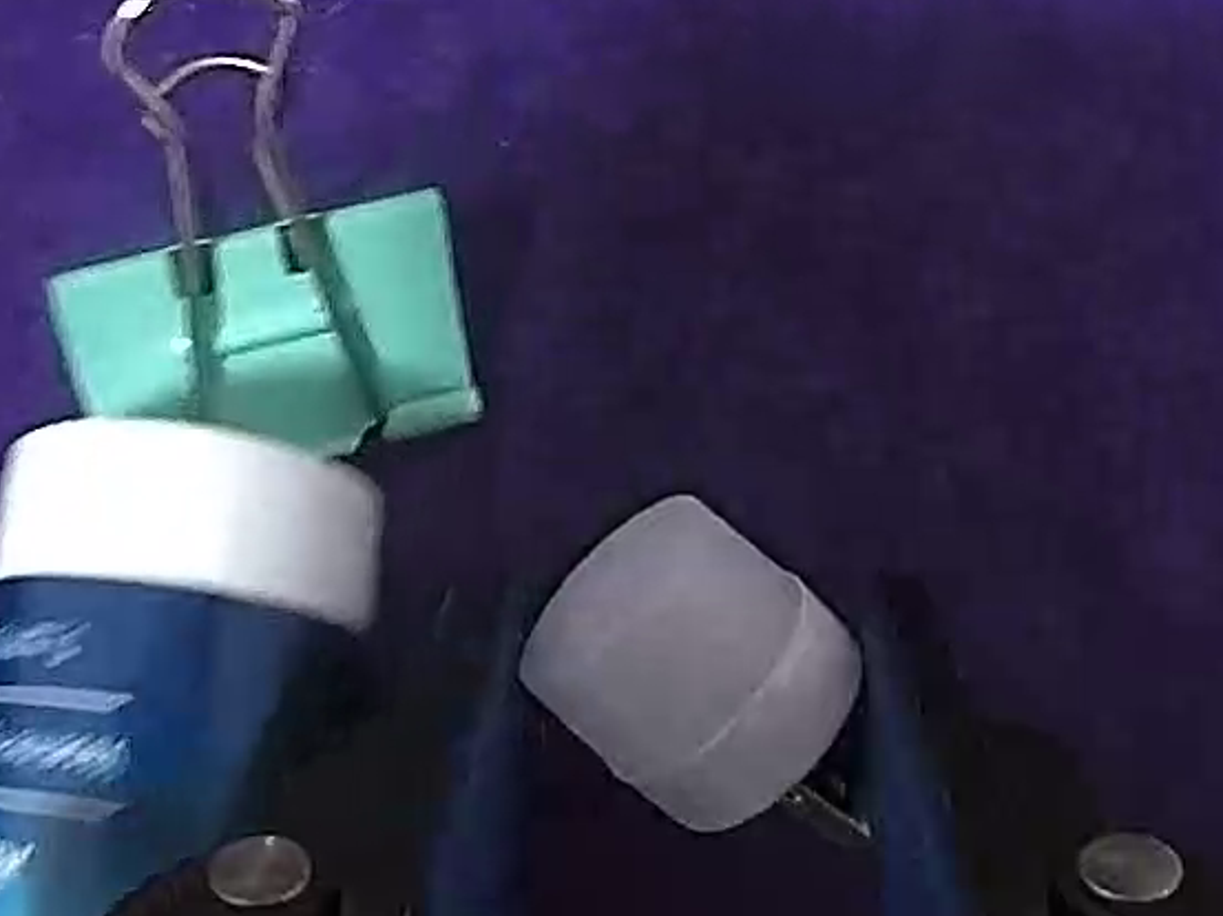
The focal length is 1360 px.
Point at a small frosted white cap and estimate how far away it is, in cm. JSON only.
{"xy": [677, 651], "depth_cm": 10.8}
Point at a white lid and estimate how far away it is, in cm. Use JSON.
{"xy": [149, 503], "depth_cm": 10.5}
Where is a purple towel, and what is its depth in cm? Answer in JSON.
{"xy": [899, 102], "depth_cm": 17.9}
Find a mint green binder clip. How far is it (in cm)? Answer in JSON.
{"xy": [321, 321], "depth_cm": 13.5}
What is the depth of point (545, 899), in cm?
12.7
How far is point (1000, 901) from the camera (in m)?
0.077
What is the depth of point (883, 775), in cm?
10.2
